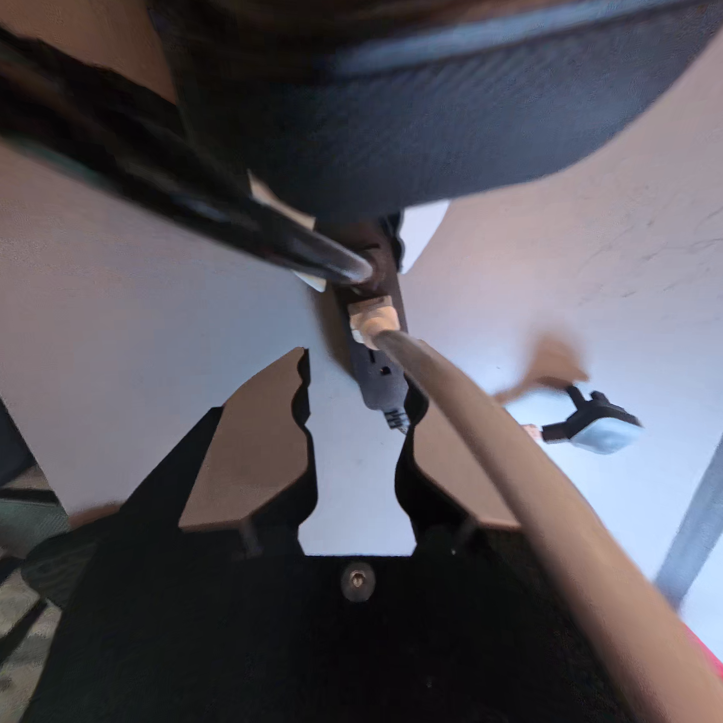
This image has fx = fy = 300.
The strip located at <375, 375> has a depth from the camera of 0.193 m.
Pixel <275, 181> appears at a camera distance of 0.031 m.
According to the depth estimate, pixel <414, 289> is 0.199 m from the camera.
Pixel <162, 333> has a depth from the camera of 0.208 m.
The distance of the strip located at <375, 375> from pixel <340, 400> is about 0.050 m.
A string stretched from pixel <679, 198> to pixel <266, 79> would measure 0.261 m.
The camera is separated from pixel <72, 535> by 0.271 m.
